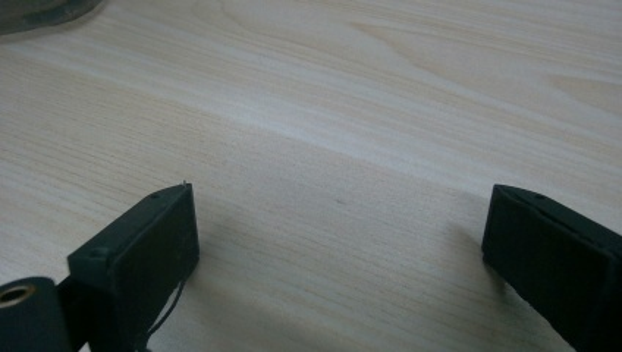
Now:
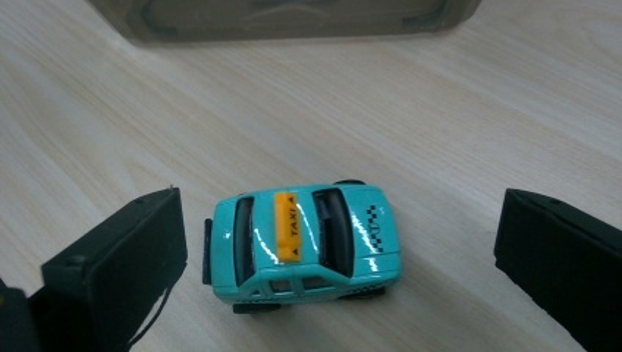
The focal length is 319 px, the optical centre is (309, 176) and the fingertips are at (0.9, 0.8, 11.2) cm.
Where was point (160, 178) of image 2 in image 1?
out of view
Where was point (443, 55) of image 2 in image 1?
[70, 47]
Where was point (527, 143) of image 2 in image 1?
[136, 119]
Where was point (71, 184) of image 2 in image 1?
out of view
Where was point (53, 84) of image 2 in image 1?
out of view
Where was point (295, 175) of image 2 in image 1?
out of view
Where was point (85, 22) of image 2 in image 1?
out of view
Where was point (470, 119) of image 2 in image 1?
[79, 107]
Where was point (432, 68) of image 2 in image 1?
[52, 62]
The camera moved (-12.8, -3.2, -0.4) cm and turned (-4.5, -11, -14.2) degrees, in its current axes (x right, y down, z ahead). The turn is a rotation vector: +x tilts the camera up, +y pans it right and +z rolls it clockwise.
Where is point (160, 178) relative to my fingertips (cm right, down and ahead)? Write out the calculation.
Same point in image 1: out of view, so can't triangulate
Depth by eye ≈ 14.1 cm
Right of the camera = (x - centre x) * depth / focal length = (160 - 309) * 14.1 / 319 = -6.6 cm
Down from the camera = (y - centre y) * depth / focal length = (178 - 176) * 14.1 / 319 = 0.1 cm
From the fingertips = (right, down, depth) - fingertips = (-6.6, 0.1, 14.1) - (0.9, 0.8, 11.2) = (-7.5, -0.7, 2.9) cm
Between the fingers? no
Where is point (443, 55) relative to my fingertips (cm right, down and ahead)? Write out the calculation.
Same point in image 1: (70, 47)
Lens distortion: small
Corrected for the turn = (70, 47) rotated by (4.5, 11, 14.2) degrees = (184, -12)
Parallax in x = 184 - 443 = -259 px
Pixels from centre = 184 - 309 = -125 px
Depth = (focal length * move right - pixels from centre * move ahead) / parallax = (319 * (-12.8) - (-125) * (-0.4)) / (-259) = (-4083.2 - 50) / (-259) = -4133.2 / (-259) = 16.0 cm
Right of the camera = (x - centre x) * depth / focal length = (443 - 309) * 16.0 / 319 = 6.7 cm
Down from the camera = (y - centre y) * depth / focal length = (55 - 176) * 16.0 / 319 = -6.1 cm
From the fingertips = (right, down, depth) - fingertips = (6.7, -6.1, 16.0) - (0.9, 0.8, 11.2) = (5.8, -6.9, 4.8) cm
Between the fingers? no
